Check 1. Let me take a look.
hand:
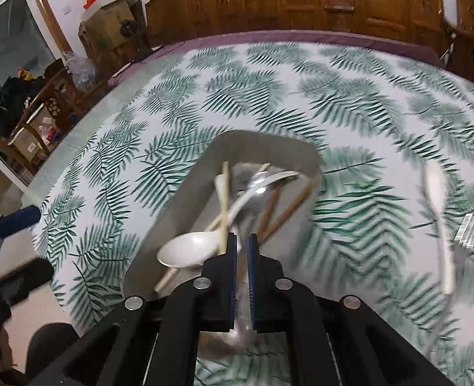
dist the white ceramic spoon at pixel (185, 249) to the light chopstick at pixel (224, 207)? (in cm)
About 6.0 cm.
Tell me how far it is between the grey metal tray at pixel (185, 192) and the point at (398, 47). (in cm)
About 111.2 cm.
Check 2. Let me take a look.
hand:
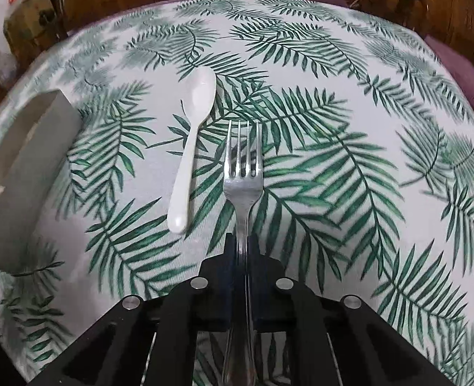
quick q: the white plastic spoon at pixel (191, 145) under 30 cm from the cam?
Yes.
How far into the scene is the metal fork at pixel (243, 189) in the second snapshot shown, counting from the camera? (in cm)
About 14.7 cm.
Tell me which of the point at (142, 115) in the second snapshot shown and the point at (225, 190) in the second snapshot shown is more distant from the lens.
The point at (142, 115) in the second snapshot shown.
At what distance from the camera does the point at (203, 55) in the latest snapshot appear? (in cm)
About 23.8 cm.
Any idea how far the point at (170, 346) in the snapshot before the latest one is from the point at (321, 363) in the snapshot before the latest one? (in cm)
About 4.4 cm.
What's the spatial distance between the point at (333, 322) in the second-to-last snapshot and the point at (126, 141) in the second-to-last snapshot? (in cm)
About 46.0 cm.
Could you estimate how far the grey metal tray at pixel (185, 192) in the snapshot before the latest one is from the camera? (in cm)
About 22.2 cm.
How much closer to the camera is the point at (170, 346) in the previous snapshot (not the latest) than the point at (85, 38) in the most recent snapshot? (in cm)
37.3 cm.
